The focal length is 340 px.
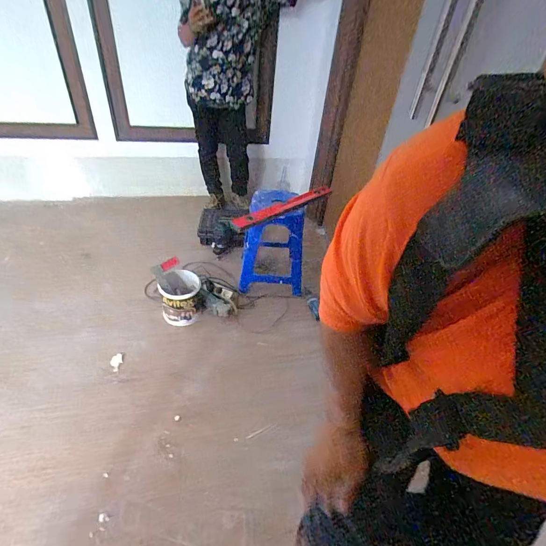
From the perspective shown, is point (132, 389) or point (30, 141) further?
point (30, 141)

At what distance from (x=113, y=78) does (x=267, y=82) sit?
86.0cm

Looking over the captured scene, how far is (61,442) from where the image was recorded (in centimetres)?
108.6

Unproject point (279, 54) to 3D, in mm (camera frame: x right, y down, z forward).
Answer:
(34, -1188, 1832)

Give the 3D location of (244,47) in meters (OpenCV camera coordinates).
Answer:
(-0.138, -1.099, 1.643)

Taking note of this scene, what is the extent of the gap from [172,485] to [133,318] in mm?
697

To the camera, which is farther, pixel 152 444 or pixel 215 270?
pixel 215 270

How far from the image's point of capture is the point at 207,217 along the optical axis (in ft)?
6.113

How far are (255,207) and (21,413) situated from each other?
115.3 centimetres

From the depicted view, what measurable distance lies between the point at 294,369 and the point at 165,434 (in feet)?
1.735

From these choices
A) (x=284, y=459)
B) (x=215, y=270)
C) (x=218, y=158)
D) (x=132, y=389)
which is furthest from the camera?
(x=218, y=158)

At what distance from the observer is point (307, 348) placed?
4.690 feet

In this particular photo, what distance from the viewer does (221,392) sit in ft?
4.166

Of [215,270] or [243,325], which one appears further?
[215,270]

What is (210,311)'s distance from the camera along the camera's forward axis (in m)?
1.490

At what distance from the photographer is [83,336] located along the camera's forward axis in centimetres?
133.1

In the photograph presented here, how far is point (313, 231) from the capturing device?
158.3 centimetres

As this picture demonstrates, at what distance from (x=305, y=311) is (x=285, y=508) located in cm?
78.4

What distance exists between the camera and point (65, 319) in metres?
1.370

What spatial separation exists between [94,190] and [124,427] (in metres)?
1.693

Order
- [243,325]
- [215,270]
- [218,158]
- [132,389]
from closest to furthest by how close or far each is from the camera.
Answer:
[132,389] → [243,325] → [215,270] → [218,158]

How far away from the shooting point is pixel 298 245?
1.601 m

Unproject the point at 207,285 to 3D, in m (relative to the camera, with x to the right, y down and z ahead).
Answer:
(-0.303, 0.057, 1.554)
